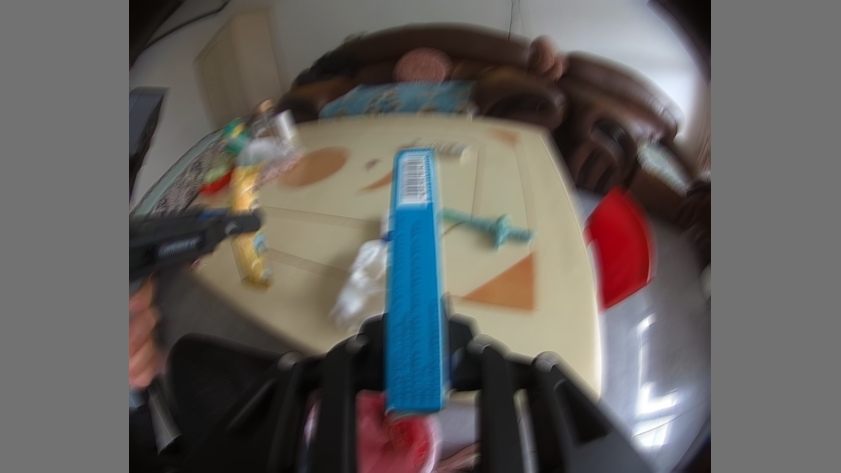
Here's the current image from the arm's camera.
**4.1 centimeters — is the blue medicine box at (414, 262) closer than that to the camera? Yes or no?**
No

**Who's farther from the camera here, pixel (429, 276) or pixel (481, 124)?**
pixel (481, 124)

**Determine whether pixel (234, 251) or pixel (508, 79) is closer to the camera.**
pixel (234, 251)

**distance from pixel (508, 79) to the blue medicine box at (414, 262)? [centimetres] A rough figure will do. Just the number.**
117

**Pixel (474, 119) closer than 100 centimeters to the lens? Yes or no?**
Yes

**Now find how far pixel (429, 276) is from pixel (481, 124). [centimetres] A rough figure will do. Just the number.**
71

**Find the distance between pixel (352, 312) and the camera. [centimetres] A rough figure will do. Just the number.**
23

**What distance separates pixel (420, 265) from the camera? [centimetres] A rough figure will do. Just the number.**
8

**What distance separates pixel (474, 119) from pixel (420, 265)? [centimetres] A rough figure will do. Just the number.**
76

